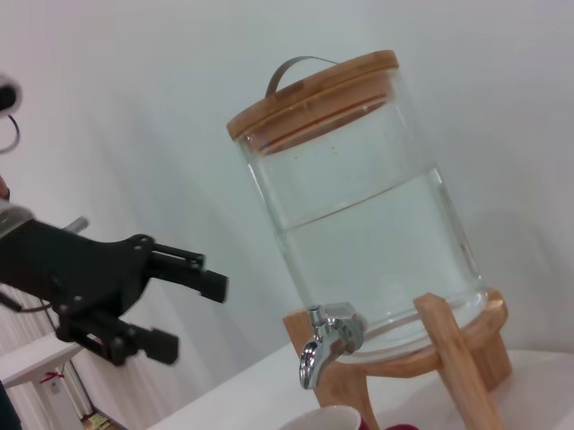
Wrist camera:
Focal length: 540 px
Does the camera see the jar seen at (359, 215) at a greater distance than the spot at pixel (520, 367)?

Nope.

which one closer to camera, the faucet seen at (327, 345) or the spot at pixel (517, 408)? Use a full sentence.

Between the faucet seen at (327, 345) and the spot at pixel (517, 408), the one that comes first in depth is the faucet seen at (327, 345).

I need to know which is nearer the camera, the spot at pixel (535, 125) or the spot at pixel (155, 148). Use a full sentence.

Between the spot at pixel (535, 125) and the spot at pixel (155, 148), the one that comes first in depth is the spot at pixel (535, 125).

How much further from the camera does the spot at pixel (31, 50) appear to be than the spot at pixel (482, 226)? Use a full sentence.

Measured from the camera, the spot at pixel (31, 50) sits behind the spot at pixel (482, 226) by 770 millimeters.

Depth of the spot at pixel (92, 306) from the viewer? Use a full sentence.

In this image, the depth of the spot at pixel (92, 306) is roughly 390 millimeters.

how far apart the jar seen at (359, 215) and the faucet seen at (327, 345)
Use a full sentence.

Measured point to point, the jar seen at (359, 215) and the faucet seen at (327, 345) are 103 millimeters apart.

Can you estimate how far the spot at pixel (482, 226) is from the spot at pixel (155, 148)? Use a full sentence.

The distance separating the spot at pixel (155, 148) and the spot at pixel (482, 226) is roughly 688 millimeters.

